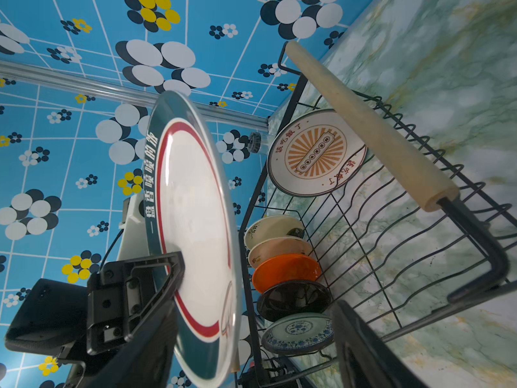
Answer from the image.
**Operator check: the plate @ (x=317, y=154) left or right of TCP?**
I'm going with right.

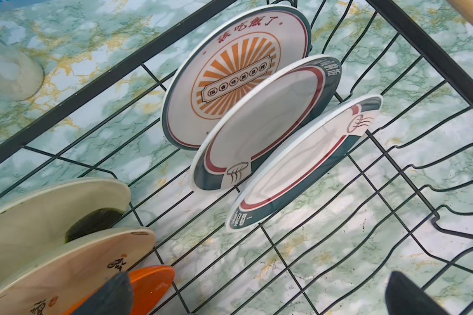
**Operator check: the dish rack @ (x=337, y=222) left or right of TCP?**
I'm going with right.

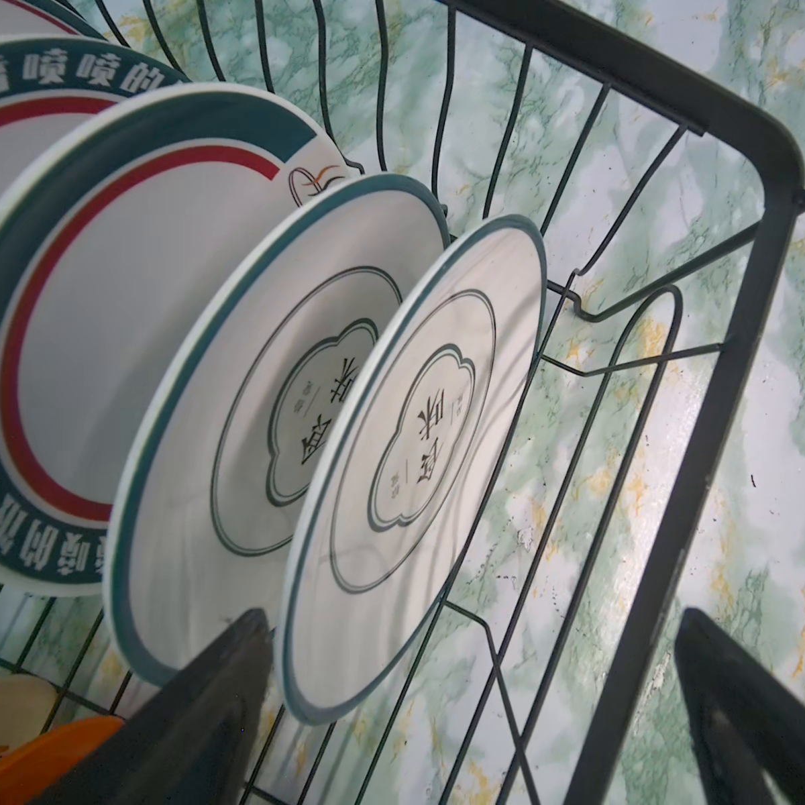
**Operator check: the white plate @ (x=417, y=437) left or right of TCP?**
I'm going with left.

